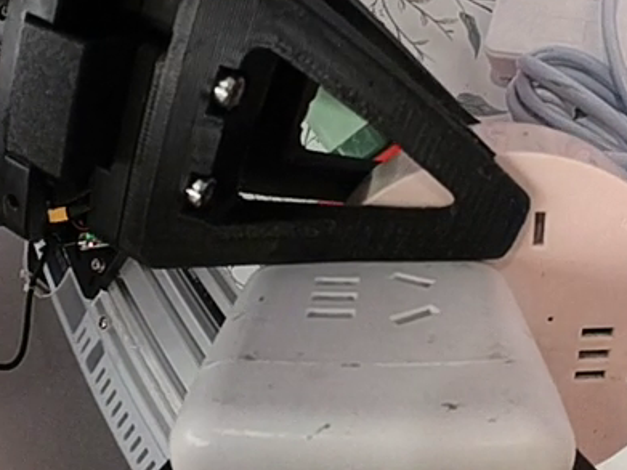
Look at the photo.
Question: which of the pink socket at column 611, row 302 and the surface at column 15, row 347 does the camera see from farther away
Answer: the surface at column 15, row 347

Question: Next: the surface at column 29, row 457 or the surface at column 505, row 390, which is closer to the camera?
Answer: the surface at column 505, row 390

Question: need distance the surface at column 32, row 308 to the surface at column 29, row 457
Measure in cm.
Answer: ~14.7 cm

